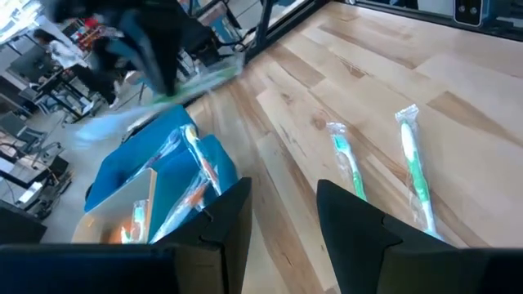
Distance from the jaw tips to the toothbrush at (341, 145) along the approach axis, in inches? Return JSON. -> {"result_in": 9.7}
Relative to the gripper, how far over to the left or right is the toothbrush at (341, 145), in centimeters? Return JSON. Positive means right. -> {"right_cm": 9.7}
